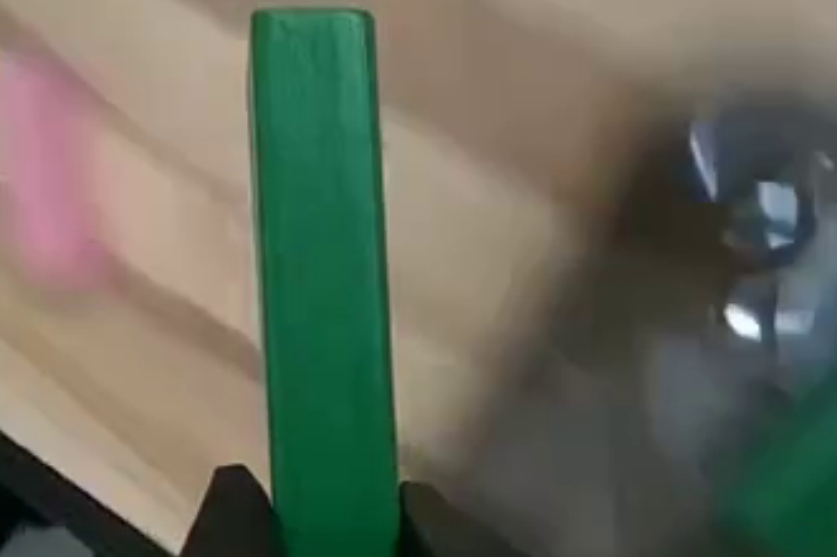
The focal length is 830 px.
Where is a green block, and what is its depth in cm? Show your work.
Pixel: (322, 300)
Endpoints: (260, 336), (389, 328)
Size in pixels = √((389 − 260)² + (336 − 328)²) = 129 px
Physical size ≈ 1.5 cm
Depth = focal length × physical size ÷ size in pixels = 830 × 1.5 ÷ 129 = 9.7 cm
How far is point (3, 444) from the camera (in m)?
0.337
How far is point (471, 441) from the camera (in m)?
0.270
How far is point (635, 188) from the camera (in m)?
0.233
